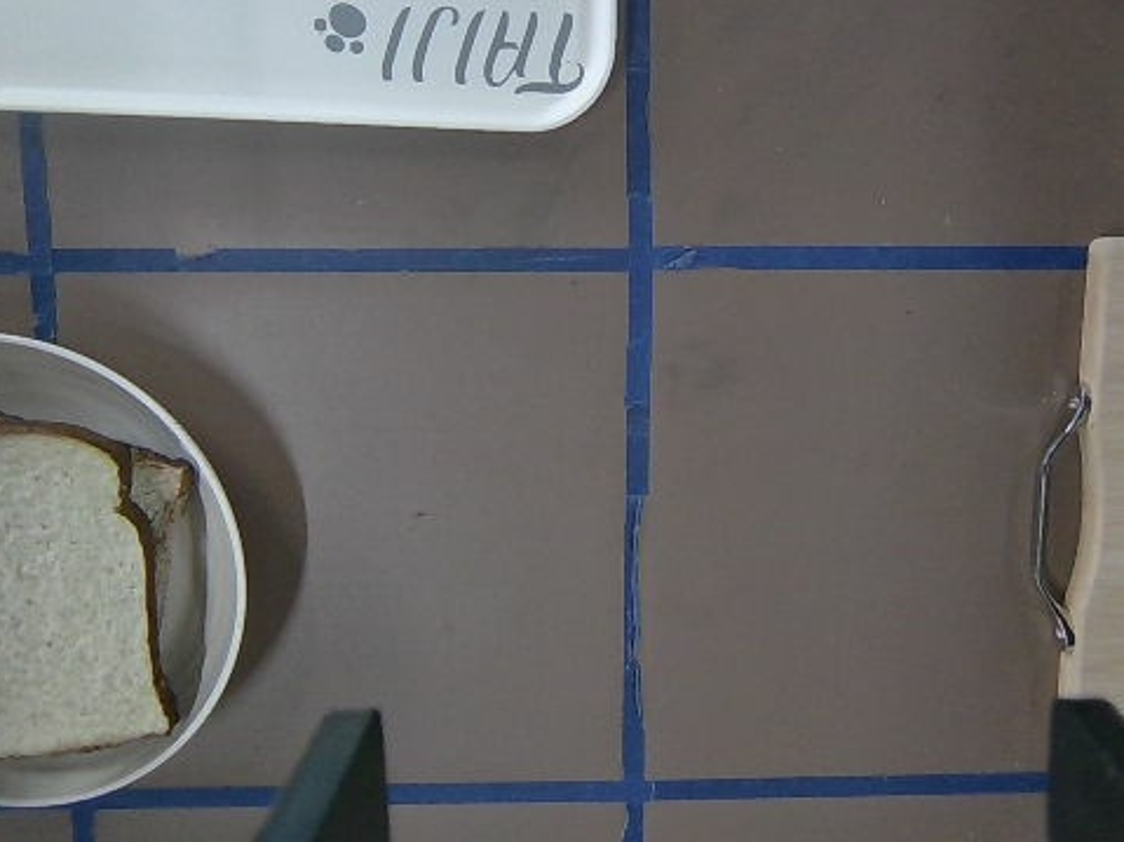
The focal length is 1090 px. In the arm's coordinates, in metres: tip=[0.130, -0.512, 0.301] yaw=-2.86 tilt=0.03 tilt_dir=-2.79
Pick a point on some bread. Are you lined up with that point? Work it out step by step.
Bread: at (17, 634)
Where the gripper would land: (640, 408)
Gap right in the image ≈ -0.242 m
Gap up in the image ≈ -0.077 m
Image right, in the arm's axes = (cos(yaw), sin(yaw)) = (cos(-2.86), sin(-2.86)) = (-0.961, -0.278)
Image up, in the arm's axes = (-sin(yaw), cos(yaw)) = (0.278, -0.961)
Move = gap right · image right + gap up · image up = -0.242 · (-0.961, -0.278) + (-0.077) · (0.278, -0.961) = (0.211, 0.141) m
New position = tip + move = (0.130, -0.512) + (0.211, 0.141) = (0.341, -0.371) m
Distance to move = √(0.211² + 0.141²) = 0.254 m
Lined up (within 0.02 m)? 0.254 ≥ 0.02, so no
